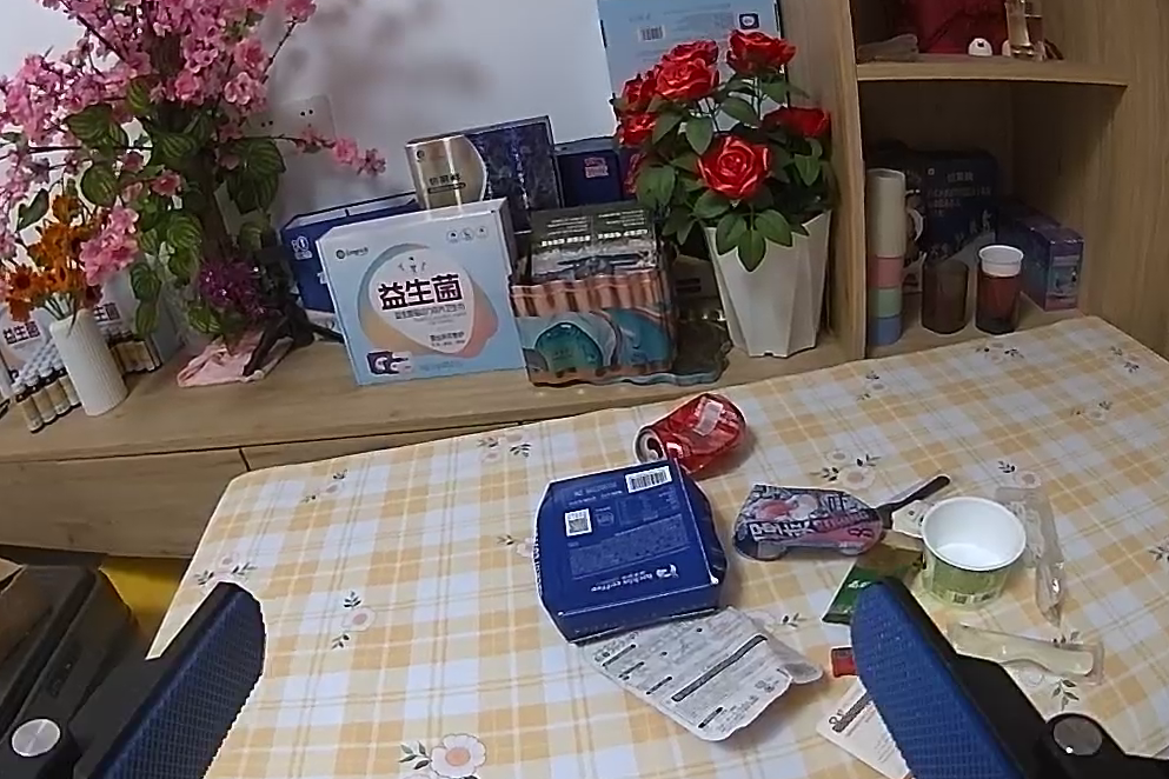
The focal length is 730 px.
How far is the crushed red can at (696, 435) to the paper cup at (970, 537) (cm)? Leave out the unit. 28.9
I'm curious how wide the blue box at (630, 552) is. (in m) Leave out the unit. 0.144
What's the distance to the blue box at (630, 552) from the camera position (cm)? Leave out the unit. 55.2
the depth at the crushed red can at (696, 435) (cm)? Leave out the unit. 70.5
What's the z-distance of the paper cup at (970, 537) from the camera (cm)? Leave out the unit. 49.9
